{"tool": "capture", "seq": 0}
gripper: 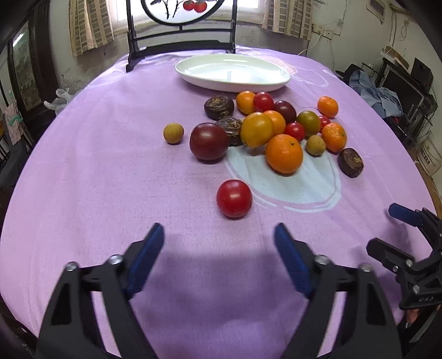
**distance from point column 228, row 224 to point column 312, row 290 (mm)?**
about 96 millimetres

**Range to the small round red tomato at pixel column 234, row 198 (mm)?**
about 133 millimetres

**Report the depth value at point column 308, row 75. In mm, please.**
about 393 millimetres

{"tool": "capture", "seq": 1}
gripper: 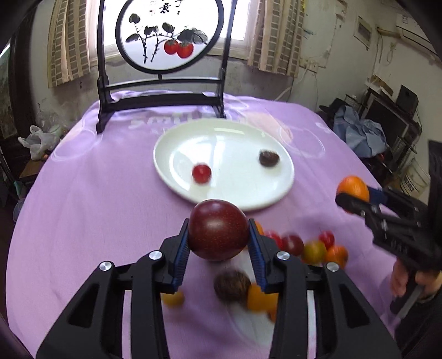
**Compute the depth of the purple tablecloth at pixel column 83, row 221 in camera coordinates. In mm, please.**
about 193 millimetres

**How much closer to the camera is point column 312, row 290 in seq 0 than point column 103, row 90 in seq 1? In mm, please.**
284 millimetres

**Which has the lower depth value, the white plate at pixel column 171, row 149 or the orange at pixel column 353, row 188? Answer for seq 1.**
the orange

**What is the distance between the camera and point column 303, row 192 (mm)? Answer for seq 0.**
about 165 millimetres

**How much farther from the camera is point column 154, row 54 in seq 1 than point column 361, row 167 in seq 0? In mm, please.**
153 millimetres

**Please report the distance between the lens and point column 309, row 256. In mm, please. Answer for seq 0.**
about 74 millimetres

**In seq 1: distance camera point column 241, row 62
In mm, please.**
about 881 millimetres

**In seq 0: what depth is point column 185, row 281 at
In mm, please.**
about 115 millimetres

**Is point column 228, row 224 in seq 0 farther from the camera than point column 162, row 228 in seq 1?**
no

